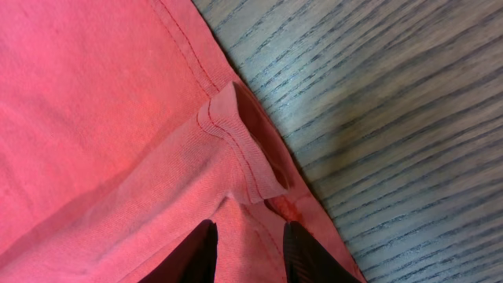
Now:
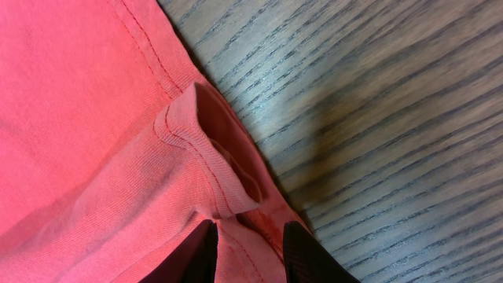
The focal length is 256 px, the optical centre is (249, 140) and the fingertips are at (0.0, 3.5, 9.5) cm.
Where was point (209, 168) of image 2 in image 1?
[244, 157]
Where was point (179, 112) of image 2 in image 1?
[221, 106]
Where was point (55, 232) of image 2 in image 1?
[102, 212]
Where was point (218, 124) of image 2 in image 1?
[249, 119]
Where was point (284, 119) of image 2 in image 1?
[308, 115]
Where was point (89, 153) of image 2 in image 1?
[131, 144]
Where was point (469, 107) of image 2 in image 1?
[481, 107]
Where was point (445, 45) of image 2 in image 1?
[459, 51]
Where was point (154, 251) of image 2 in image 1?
[185, 234]
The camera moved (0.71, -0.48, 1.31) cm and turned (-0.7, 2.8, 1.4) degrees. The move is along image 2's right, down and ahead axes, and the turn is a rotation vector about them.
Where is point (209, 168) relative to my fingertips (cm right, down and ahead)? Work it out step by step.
Same point in image 1: (244, 157)
Lens distortion: small
Without the rotation = (244, 157) rotated by (0.7, -2.8, -1.4) degrees = (232, 154)
Shift in x = 232 − 209 = 23 px
Pixels from centre = 232 − 249 = -17 px
Depth = (focal length × move right − pixels from centre × move ahead) ÷ shift = (256 × 0.71 − (-17) × 1.31) ÷ 23 = (181.76 − (-22.27)) ÷ 23 = 204.03 ÷ 23 = 8.9 cm
Right of the camera = (x − centre x) × depth ÷ focal length = (209 − 249) × 8.9 ÷ 256 = -1.4 cm
Down from the camera = (y − centre y) × depth ÷ focal length = (168 − 140) × 8.9 ÷ 256 = 1.0 cm
Offset = (right, down, depth) − fingertips = (-1.4, 1.0, 8.9) − (0.0, 3.5, 9.5) = (-1.4, -2.5, -0.6) cm
If I closed now, would that point be between the fingertips? no
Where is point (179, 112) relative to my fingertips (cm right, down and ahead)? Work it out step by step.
Same point in image 1: (221, 106)
Lens distortion: small
Without the rotation = (221, 106) rotated by (0.7, -2.8, -1.4) degrees = (207, 103)
Shift in x = 207 − 179 = 28 px
Pixels from centre = 207 − 249 = -42 px
Depth = (focal length × move right − pixels from centre × move ahead) ÷ shift = (256 × 0.71 − (-42) × 1.31) ÷ 28 = (181.76 − (-55.02)) ÷ 28 = 236.78 ÷ 28 = 8.5 cm
Right of the camera = (x − centre x) × depth ÷ focal length = (179 − 249) × 8.5 ÷ 256 = -2.3 cm
Down from the camera = (y − centre y) × depth ÷ focal length = (112 − 140) × 8.5 ÷ 256 = -0.9 cm
Offset = (right, down, depth) − fingertips = (-2.3, -0.9, 8.5) − (0.0, 3.5, 9.5) = (-2.3, -4.4, -1.0) cm
If I closed now, would that point be between the fingertips? no
